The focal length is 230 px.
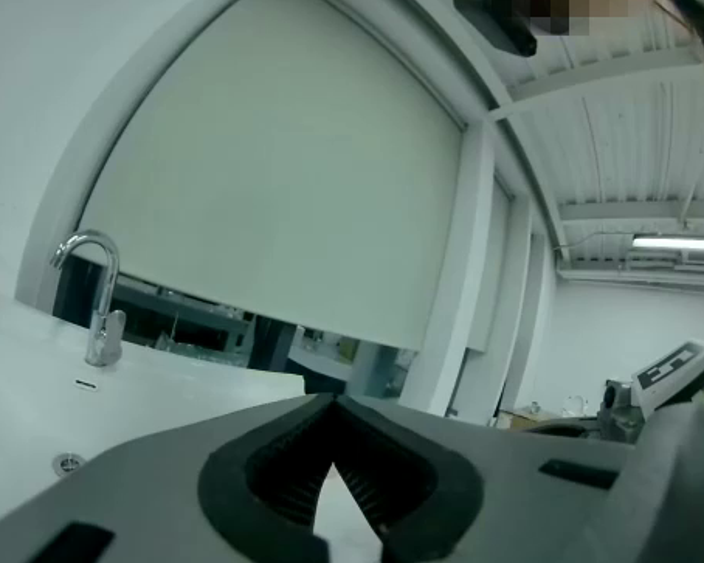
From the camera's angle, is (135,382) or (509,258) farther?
(509,258)

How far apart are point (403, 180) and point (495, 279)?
138.8 centimetres

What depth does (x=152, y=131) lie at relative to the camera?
490mm

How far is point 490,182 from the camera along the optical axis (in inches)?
57.13

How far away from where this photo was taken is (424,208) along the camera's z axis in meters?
1.239

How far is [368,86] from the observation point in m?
0.968

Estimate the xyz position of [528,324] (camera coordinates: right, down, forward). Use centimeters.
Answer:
(207.8, 50.8, 243.1)

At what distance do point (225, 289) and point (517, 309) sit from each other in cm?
223.0

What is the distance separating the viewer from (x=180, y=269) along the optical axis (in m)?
0.590

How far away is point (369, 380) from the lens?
1525 millimetres

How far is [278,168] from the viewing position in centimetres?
74.9

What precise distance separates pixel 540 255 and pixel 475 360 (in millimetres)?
1710

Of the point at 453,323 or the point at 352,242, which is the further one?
the point at 453,323

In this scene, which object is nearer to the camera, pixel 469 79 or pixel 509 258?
pixel 469 79

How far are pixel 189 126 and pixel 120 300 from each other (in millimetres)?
921

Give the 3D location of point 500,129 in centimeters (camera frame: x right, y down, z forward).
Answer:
(122.3, -121.8, 155.5)

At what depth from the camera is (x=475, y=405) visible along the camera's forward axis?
1.832 meters
